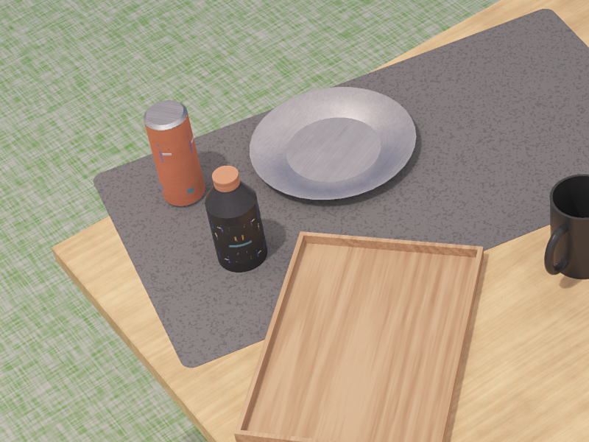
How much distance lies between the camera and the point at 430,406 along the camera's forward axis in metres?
1.596

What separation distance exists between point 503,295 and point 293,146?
14.50 inches

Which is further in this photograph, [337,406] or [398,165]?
[398,165]

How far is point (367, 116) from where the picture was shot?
1.933 m

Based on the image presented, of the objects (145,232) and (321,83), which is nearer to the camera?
(145,232)

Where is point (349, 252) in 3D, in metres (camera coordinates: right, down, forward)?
(0.064, 0.037, 1.772)

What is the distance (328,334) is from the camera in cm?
168.5

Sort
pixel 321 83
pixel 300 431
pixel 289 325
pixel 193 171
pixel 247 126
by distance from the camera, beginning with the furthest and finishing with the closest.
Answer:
pixel 321 83
pixel 247 126
pixel 193 171
pixel 289 325
pixel 300 431

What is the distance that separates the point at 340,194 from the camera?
5.990 ft

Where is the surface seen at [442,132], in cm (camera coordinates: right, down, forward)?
(18.6, -11.2, 190.4)

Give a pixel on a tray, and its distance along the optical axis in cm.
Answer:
[364, 342], 167.1 cm

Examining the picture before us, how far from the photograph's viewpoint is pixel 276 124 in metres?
1.937

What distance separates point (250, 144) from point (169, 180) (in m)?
0.131

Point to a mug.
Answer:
(568, 229)

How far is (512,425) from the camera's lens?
61.80 inches

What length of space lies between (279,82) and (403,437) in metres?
1.529

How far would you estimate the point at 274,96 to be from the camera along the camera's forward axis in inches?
117.27

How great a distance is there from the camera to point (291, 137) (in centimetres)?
192.8

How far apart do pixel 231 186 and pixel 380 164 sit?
0.796 ft
